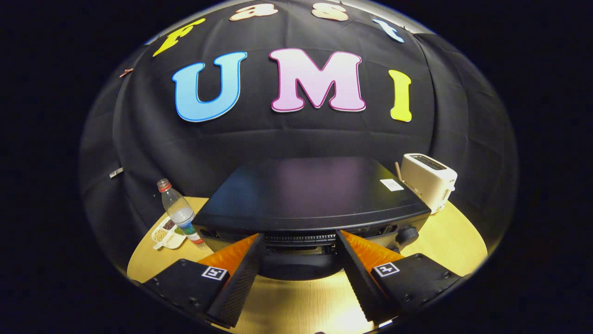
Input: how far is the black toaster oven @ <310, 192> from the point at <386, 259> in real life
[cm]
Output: 15.2 centimetres
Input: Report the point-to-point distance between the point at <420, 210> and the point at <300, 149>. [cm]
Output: 47.1 centimetres
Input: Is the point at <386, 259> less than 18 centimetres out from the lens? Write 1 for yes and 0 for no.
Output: 1
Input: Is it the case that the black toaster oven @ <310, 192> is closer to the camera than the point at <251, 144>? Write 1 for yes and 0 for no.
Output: 1
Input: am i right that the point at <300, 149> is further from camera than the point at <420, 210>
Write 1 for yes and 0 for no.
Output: 1
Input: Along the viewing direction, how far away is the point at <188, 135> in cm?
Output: 47.2 centimetres
